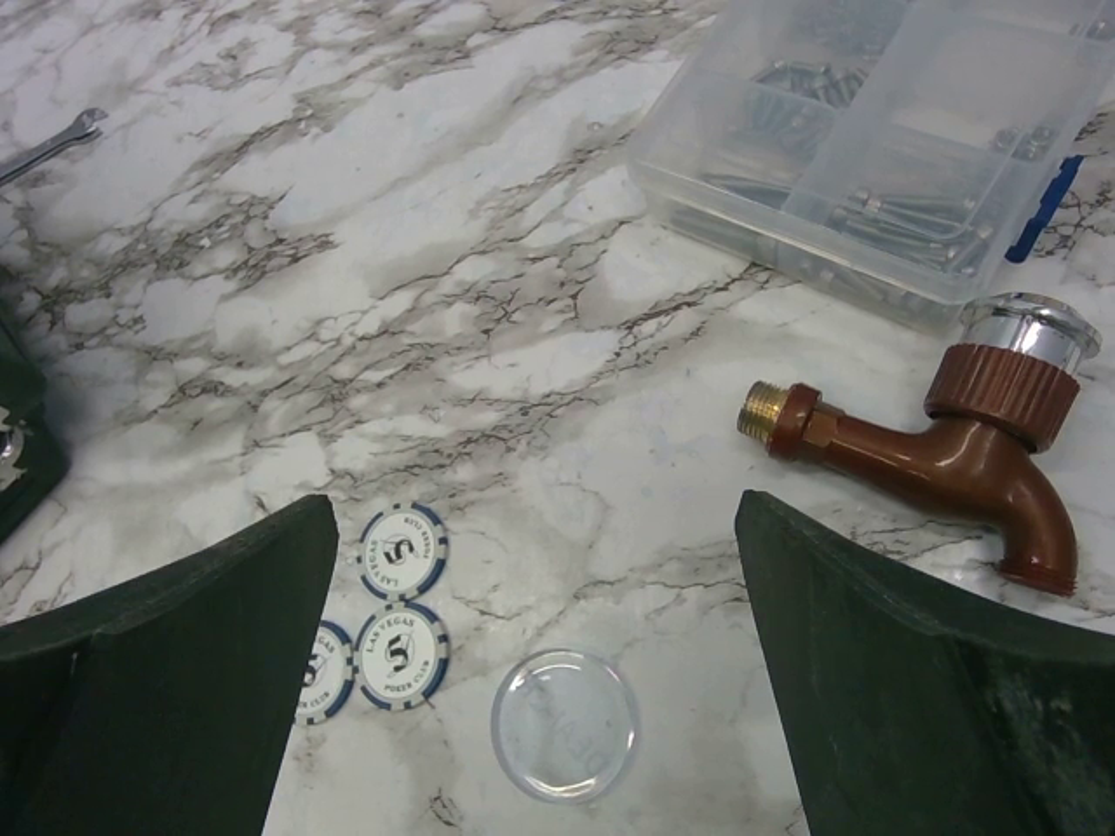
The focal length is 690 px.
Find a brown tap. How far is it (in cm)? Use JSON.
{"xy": [1004, 391], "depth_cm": 19.8}
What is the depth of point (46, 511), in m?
0.348
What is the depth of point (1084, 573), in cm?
20.6
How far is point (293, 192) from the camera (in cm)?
37.2
